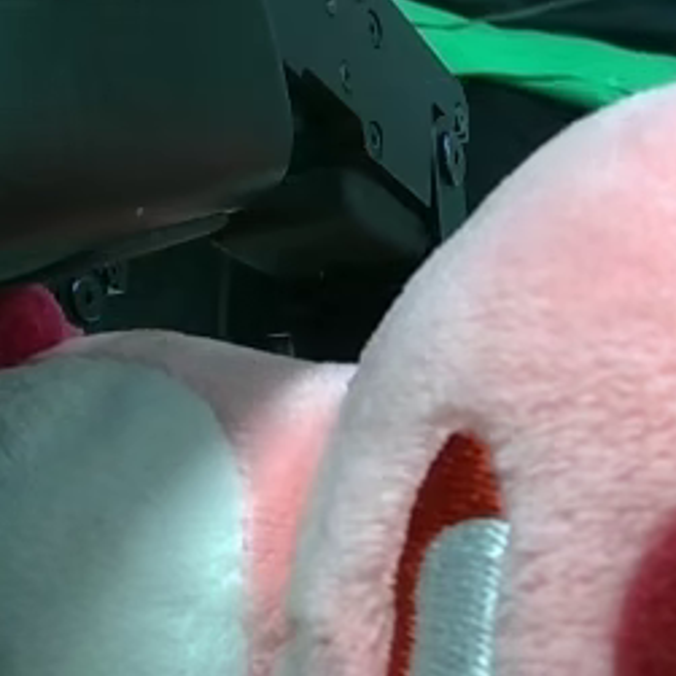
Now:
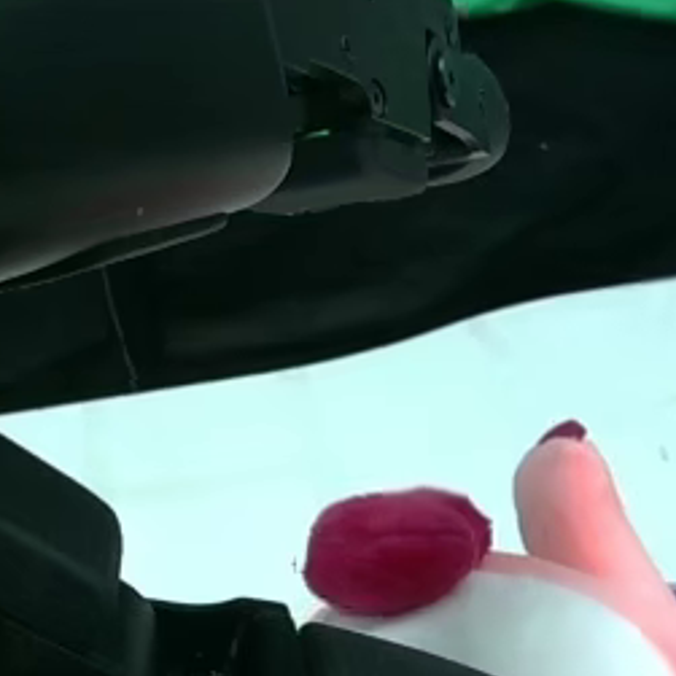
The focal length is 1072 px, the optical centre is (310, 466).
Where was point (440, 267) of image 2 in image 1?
hidden
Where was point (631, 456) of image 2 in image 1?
out of view
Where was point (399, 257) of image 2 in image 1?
hidden
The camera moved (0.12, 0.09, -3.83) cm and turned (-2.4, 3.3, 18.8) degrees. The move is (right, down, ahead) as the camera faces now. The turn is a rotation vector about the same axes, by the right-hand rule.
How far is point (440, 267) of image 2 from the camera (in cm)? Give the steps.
Same point in image 1: hidden, so can't triangulate
Estimated depth ≈ 82.1 cm
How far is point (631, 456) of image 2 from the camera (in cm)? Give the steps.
Same point in image 1: out of view, so can't triangulate
Estimated depth ≈ 42.3 cm
